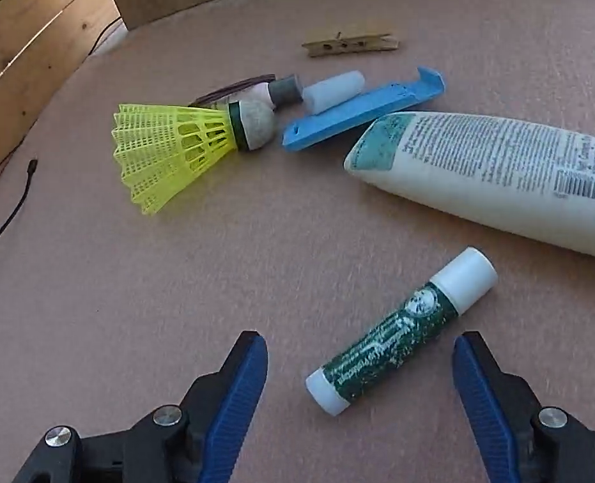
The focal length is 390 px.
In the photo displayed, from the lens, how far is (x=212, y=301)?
0.168 metres

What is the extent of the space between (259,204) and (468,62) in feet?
0.433

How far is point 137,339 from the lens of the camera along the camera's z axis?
0.176 meters

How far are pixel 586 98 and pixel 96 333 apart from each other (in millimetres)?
275

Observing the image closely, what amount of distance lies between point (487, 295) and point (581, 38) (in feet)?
0.557

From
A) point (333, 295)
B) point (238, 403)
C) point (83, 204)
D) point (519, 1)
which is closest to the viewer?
point (238, 403)

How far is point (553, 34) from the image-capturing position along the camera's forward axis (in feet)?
0.554

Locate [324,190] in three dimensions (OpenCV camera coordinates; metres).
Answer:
(0.012, -0.022, 0.173)

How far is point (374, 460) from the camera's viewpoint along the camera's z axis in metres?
0.111

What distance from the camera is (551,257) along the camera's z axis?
0.386 ft

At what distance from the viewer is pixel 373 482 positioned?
0.107 metres

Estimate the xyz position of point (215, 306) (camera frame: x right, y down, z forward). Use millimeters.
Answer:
(-36, 28, 166)

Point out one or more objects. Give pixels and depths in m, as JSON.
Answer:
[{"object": "white lotion bottle", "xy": [530, 184], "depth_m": 0.109}, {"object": "small white cap", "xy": [335, 90], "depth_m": 0.185}, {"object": "yellow shuttlecock", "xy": [178, 156], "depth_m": 0.184}, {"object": "green lip balm tube", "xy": [399, 331], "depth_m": 0.115}, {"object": "wooden clothespin", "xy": [351, 42], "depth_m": 0.213}, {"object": "blue plastic clip", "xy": [363, 108], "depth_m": 0.169}]

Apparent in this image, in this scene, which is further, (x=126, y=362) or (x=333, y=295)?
(x=126, y=362)

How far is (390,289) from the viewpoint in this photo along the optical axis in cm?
13.8

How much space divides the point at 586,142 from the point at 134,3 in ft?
1.768

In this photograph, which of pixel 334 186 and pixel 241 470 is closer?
pixel 241 470

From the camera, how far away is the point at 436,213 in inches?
5.72
